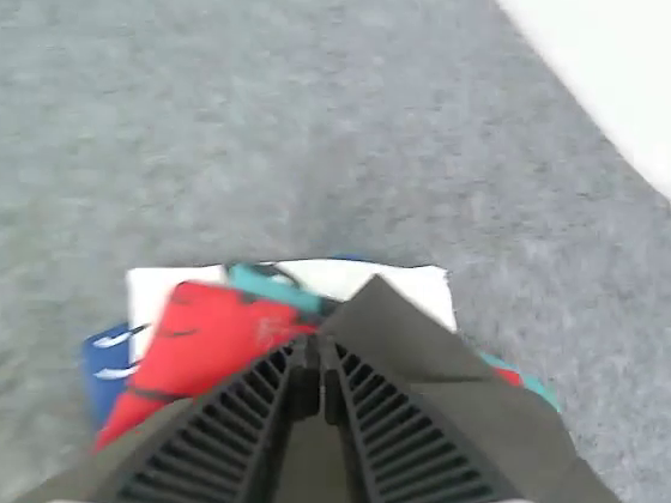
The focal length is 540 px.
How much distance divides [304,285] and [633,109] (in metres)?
0.284

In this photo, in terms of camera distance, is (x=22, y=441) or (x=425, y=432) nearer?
(x=425, y=432)

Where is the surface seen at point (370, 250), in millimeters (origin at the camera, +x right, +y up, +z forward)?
(20, 0, 309)

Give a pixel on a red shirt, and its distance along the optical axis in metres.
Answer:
(209,337), 0.210 metres

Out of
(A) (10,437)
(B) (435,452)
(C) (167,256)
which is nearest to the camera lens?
(B) (435,452)

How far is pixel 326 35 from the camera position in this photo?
1.267ft

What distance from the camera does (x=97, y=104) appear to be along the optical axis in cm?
31.7

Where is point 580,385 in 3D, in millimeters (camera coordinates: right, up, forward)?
(137, -75, 296)

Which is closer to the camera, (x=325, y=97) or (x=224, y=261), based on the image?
(x=224, y=261)

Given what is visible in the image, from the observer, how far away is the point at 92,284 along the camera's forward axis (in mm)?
267

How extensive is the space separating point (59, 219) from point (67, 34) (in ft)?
0.433

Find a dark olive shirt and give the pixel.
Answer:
(441, 379)

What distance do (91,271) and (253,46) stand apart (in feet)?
0.612

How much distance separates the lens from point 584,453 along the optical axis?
0.908ft

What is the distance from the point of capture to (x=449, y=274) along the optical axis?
12.30 inches

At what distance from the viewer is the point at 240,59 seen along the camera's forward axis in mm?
357

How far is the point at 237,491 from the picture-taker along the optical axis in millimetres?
83

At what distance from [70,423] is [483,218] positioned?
0.249 meters

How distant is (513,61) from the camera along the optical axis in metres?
0.416
